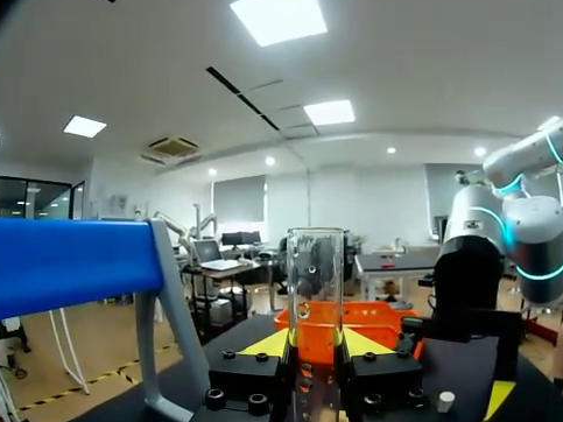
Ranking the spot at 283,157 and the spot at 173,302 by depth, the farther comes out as the spot at 283,157.
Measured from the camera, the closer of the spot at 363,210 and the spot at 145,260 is the spot at 145,260.
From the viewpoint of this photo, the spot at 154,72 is 1.97 m away.
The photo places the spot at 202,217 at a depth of 6.04 m.
